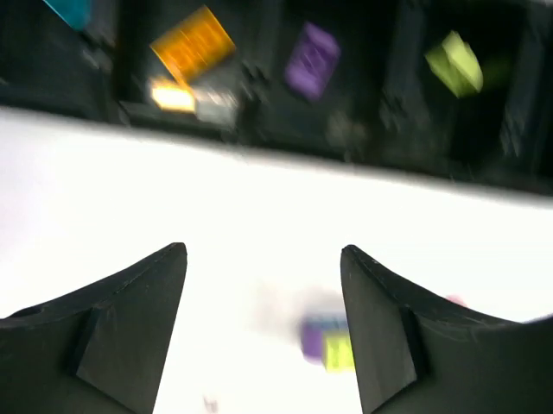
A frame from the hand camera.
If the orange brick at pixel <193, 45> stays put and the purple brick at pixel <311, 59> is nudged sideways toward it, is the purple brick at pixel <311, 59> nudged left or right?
Left.
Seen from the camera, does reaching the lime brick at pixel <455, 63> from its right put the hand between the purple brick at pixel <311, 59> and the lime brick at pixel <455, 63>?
No.
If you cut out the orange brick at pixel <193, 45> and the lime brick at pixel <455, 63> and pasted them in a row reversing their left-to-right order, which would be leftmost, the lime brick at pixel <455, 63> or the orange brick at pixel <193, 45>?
The lime brick.
